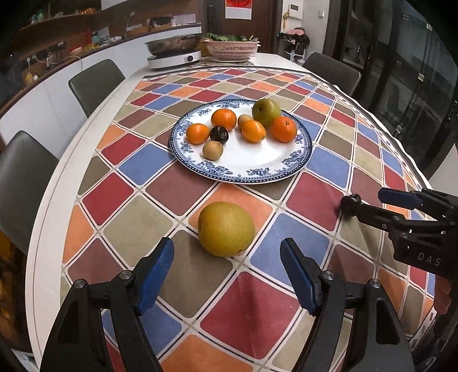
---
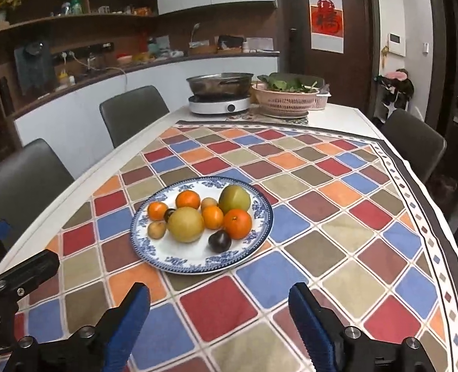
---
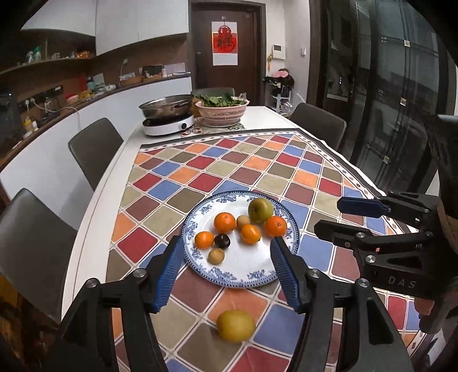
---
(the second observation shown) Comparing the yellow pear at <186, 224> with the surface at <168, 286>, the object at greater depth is the yellow pear at <186, 224>.
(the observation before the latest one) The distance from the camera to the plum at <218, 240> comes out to 0.29 m.
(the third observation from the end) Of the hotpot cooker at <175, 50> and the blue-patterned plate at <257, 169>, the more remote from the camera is the hotpot cooker.
